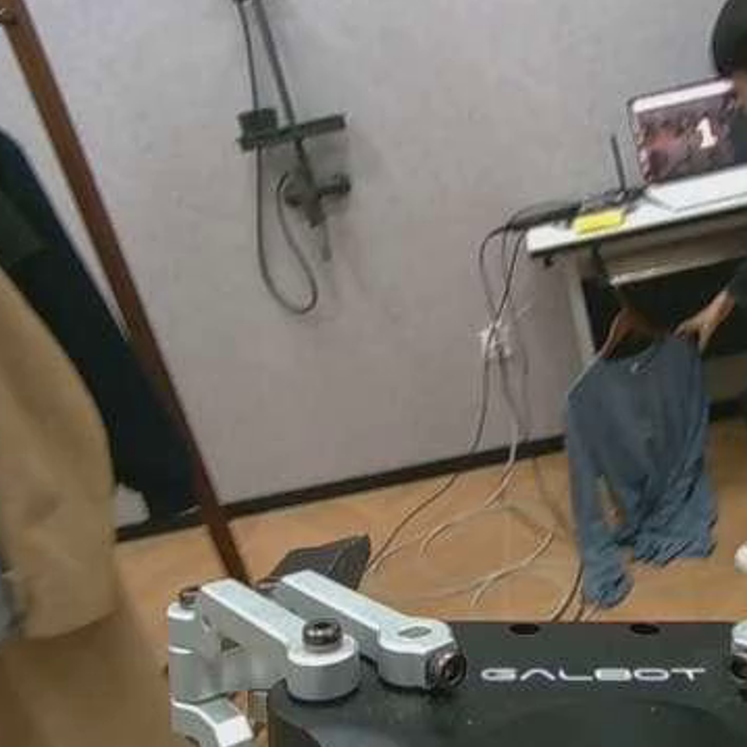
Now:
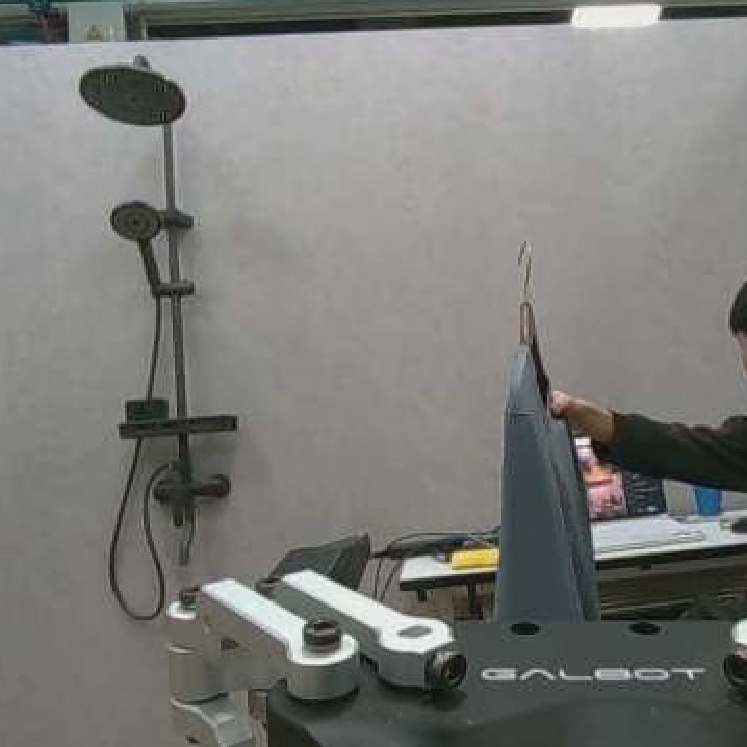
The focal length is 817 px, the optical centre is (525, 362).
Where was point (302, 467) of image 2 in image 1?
[414, 156]
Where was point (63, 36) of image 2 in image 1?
out of view
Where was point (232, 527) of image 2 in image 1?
[360, 223]
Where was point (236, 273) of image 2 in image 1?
out of view
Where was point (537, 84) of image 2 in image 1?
out of view
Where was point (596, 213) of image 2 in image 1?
out of view
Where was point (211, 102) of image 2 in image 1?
out of view
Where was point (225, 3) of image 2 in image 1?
out of view
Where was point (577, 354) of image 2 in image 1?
[675, 1]
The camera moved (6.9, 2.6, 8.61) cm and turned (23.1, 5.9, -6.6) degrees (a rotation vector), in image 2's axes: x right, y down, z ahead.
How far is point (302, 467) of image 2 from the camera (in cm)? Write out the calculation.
Same point in image 1: (414, 156)
Lens distortion: small
Corrected for the turn = (414, 156) rotated by (-23.1, -5.9, 6.6) degrees = (335, 473)
Disparity in x = 335 - 302 = 33 px
Pixels from centre = 335 - 525 = -190 px
Depth = (focal length * move right - pixels from centre * move ahead) / disparity = (817 * 6.9 - (-190) * 8.61) / 33 = (5637.3 - (-1635.9)) / 33 = 7273.2 / 33 = 220.4 cm
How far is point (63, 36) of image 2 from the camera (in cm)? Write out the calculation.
Same point in image 1: out of view, so can't triangulate
Depth by eye: about 382.5 cm
